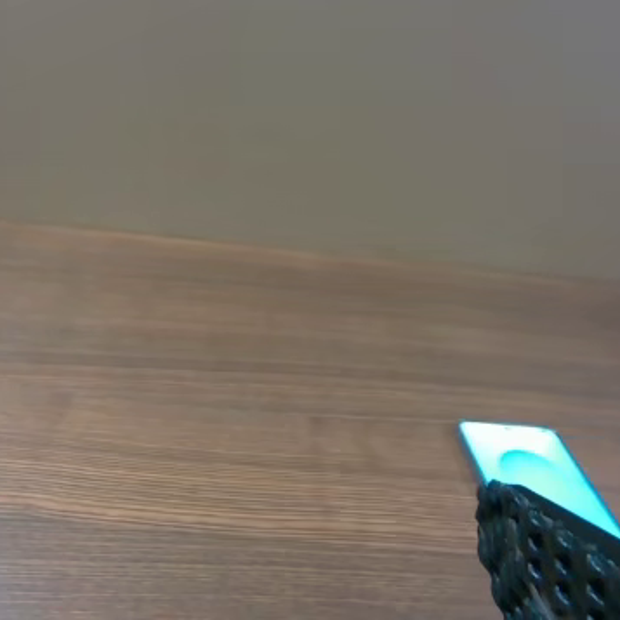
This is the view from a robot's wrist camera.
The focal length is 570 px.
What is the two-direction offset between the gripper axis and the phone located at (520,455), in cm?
right 19.0 cm, then down 17.5 cm
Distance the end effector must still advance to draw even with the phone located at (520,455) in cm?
21.7 cm
